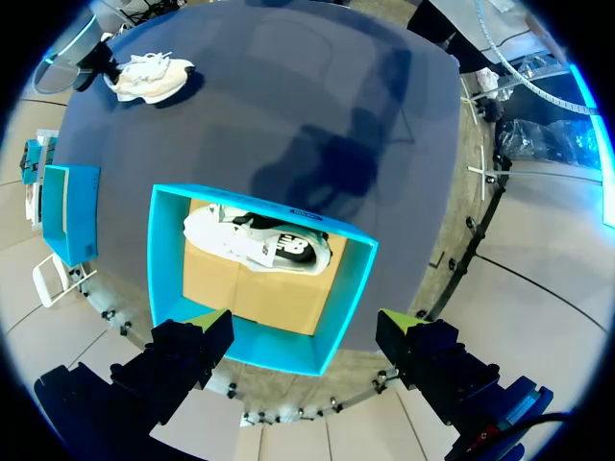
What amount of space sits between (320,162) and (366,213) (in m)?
0.145

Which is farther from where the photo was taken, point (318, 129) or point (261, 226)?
point (318, 129)

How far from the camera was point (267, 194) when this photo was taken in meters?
0.407

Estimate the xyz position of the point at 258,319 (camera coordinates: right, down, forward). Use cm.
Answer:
(-11.5, 20.7, 46.0)

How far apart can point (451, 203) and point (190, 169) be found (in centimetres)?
157.2

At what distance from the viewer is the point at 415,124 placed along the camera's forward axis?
1.251 feet

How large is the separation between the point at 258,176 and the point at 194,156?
0.535ft

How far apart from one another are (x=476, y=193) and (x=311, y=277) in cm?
163.0

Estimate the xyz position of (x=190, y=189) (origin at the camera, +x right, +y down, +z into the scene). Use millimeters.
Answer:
(-186, -74, 285)

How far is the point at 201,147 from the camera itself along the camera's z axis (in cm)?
37.8

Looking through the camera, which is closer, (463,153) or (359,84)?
(359,84)

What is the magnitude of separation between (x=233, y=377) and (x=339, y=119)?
2.087 metres

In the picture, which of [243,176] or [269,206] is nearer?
[269,206]

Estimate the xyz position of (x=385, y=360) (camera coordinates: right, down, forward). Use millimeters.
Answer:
(734, 1153, 1507)

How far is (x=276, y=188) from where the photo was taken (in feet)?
1.329

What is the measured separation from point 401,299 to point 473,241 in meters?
1.373

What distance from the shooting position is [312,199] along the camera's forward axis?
0.413 metres

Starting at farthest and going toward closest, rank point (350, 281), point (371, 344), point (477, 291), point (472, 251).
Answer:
point (472, 251) → point (477, 291) → point (371, 344) → point (350, 281)

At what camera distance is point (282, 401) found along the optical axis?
1.594 metres

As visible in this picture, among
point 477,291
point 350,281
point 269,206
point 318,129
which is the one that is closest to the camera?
point 269,206

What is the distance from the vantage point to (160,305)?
330 mm

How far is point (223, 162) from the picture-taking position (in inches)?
15.29

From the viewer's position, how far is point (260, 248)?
318 millimetres
